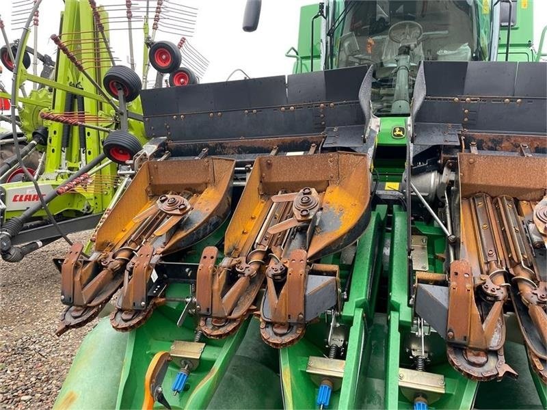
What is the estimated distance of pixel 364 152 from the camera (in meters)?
2.34

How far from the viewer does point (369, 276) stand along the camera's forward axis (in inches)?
80.7

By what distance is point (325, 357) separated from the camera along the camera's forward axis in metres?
1.90

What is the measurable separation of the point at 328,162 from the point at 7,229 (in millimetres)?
3507

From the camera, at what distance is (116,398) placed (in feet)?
6.36

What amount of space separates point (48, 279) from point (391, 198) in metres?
4.32

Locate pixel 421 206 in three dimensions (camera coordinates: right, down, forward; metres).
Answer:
(0.90, 0.01, 2.46)

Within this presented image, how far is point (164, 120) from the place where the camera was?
3.05m

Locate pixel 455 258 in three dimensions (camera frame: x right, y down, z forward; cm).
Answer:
(87, 26, 194)

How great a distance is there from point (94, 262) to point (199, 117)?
1.33 metres

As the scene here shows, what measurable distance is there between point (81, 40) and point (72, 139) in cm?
113

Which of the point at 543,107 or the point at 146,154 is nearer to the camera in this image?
the point at 543,107

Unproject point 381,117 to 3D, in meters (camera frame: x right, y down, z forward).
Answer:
(0.80, -0.65, 3.01)

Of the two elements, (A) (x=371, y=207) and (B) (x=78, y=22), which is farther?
(B) (x=78, y=22)

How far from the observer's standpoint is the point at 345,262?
7.38 feet

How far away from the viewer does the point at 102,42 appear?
15.3ft

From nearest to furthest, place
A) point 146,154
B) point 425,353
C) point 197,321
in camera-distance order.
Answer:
point 425,353 → point 197,321 → point 146,154

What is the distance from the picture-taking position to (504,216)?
2.00 m

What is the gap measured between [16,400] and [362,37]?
152 inches

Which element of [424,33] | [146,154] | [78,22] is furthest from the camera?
[78,22]

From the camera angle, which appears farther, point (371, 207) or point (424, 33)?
point (424, 33)

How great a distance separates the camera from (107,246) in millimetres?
2283

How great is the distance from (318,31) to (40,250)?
16.7ft
